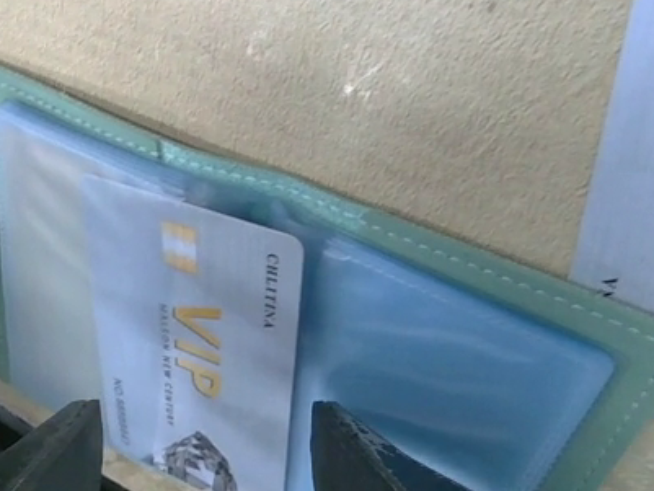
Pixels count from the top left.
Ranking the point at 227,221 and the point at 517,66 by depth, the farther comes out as the point at 227,221.
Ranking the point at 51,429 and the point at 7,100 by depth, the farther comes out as the point at 7,100.
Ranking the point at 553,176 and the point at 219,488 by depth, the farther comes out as the point at 219,488.
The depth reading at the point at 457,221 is 0.132 m.
